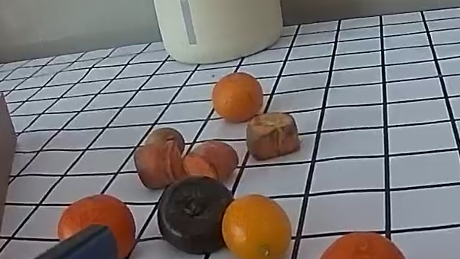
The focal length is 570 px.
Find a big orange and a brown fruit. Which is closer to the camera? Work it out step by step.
Big orange: at (102, 207), depth ≈ 28.2 cm
Brown fruit: at (272, 134), depth ≈ 36.9 cm
Depths: 28.2 < 36.9
Closer: big orange
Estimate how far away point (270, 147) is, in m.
0.37
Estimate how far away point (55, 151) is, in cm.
43.5
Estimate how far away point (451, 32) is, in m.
0.56
